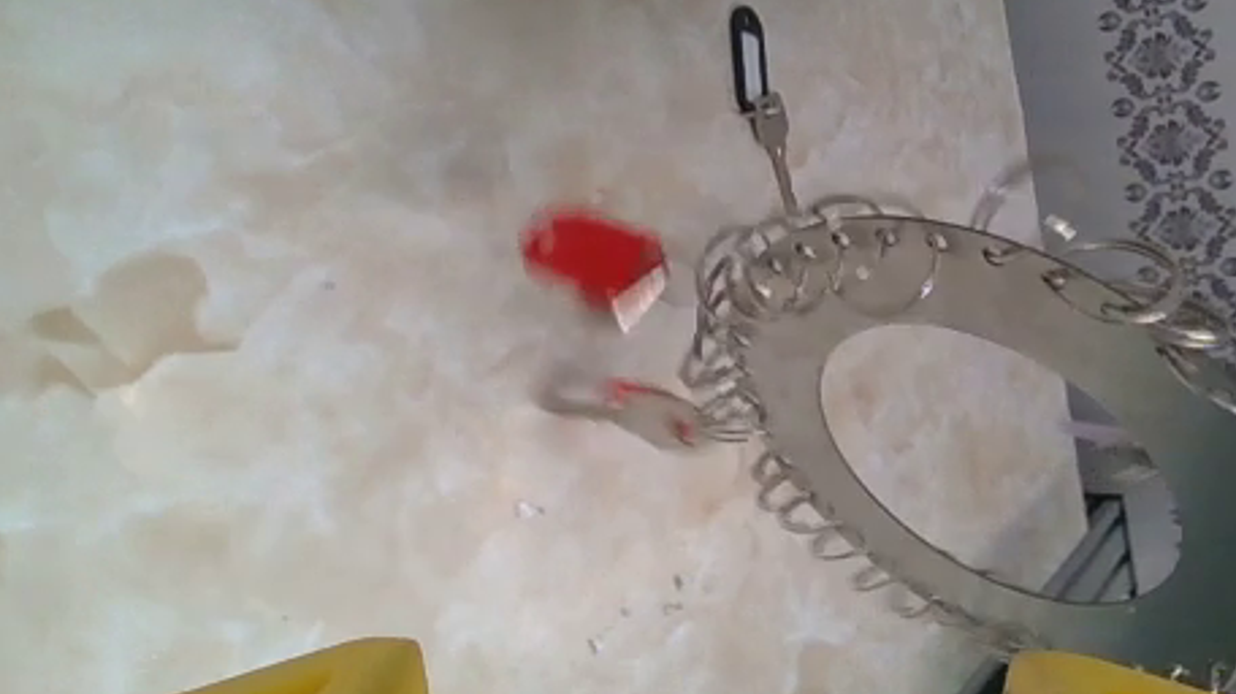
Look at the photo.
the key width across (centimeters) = 2.8
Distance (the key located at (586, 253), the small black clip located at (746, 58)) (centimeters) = 13.5
